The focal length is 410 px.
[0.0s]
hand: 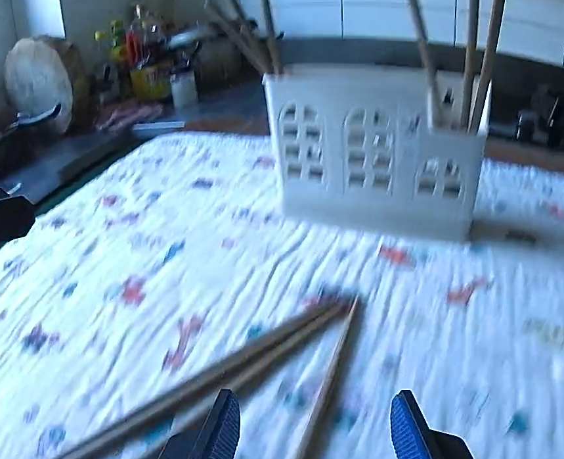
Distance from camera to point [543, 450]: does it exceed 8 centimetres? yep
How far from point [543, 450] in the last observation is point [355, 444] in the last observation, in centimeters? 11.0 centimetres
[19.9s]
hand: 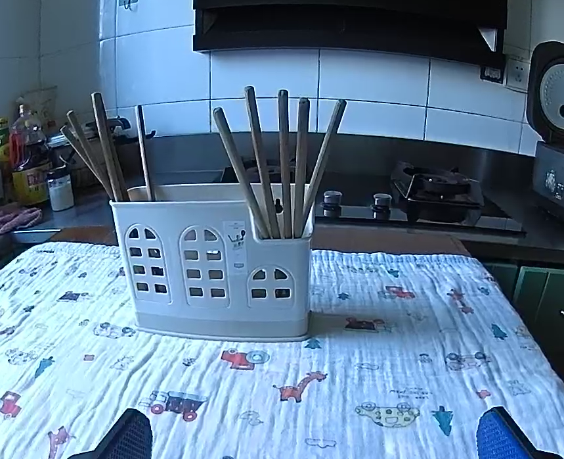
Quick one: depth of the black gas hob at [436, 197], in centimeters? 92.2 centimetres
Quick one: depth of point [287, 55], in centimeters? 113.8 centimetres
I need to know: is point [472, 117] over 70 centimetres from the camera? yep
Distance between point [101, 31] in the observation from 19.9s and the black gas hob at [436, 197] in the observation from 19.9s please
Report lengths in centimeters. 116.5 centimetres
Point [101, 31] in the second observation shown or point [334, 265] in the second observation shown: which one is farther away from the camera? point [101, 31] in the second observation shown
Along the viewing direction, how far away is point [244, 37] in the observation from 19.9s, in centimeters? 107.5 centimetres
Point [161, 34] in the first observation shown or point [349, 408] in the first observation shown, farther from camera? point [161, 34] in the first observation shown
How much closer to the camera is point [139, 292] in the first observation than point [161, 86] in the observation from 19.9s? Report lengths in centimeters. 87.7 centimetres
